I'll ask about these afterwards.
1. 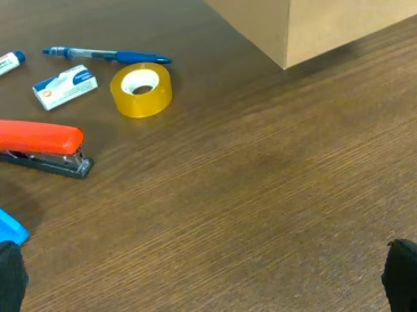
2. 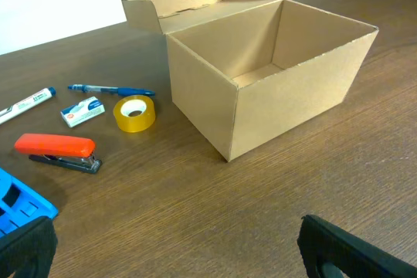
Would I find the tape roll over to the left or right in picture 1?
left

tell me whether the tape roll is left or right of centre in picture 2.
left

